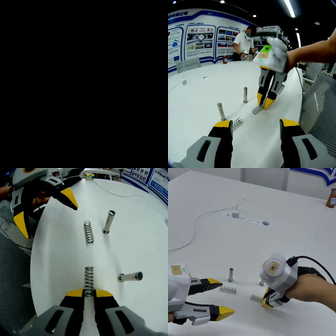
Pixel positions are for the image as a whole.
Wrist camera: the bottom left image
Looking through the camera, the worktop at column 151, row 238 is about 151 mm away.
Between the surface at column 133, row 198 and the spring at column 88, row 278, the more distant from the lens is the surface at column 133, row 198.
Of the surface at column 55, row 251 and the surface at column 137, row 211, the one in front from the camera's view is the surface at column 55, row 251.
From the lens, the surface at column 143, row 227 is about 165 mm away.
